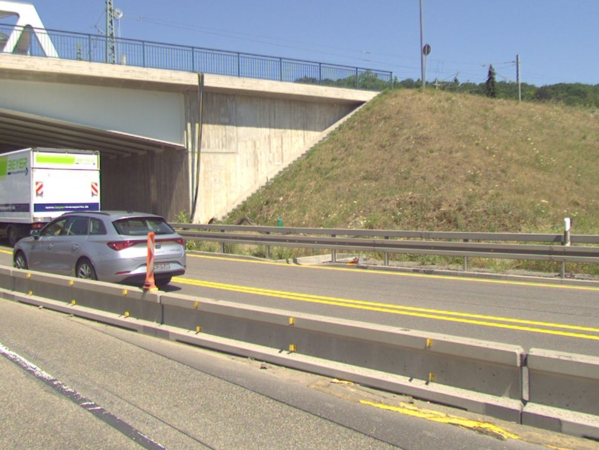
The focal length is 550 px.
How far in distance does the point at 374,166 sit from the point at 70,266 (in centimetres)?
1667

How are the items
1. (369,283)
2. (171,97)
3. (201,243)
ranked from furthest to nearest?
(171,97) → (369,283) → (201,243)

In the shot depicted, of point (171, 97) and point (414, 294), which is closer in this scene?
point (414, 294)

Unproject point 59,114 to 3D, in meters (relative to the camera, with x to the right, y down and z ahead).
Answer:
(-11.12, -4.96, 24.66)

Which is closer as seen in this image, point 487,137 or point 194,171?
point 487,137

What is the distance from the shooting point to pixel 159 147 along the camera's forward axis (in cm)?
2914

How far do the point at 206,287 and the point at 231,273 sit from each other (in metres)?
2.34

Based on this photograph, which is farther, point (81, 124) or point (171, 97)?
point (171, 97)

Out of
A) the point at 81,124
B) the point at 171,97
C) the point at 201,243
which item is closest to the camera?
the point at 201,243

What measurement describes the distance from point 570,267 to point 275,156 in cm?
1844

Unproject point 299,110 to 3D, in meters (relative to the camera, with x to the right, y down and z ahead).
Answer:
(-0.03, -6.17, 30.54)

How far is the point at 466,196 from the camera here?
20.4 metres

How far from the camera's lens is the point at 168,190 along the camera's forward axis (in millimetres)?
28659

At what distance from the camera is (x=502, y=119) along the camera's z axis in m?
30.4

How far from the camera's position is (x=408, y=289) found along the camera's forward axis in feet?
34.3

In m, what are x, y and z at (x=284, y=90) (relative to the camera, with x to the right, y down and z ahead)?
(-0.81, -6.89, 28.99)

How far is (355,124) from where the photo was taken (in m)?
29.0

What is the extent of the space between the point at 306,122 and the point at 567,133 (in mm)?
14350

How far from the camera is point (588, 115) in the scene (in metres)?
37.6

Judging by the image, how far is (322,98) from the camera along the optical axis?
30.2 metres

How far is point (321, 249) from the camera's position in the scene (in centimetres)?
1491

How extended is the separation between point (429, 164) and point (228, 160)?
35.0ft

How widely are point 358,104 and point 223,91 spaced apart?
27.6ft
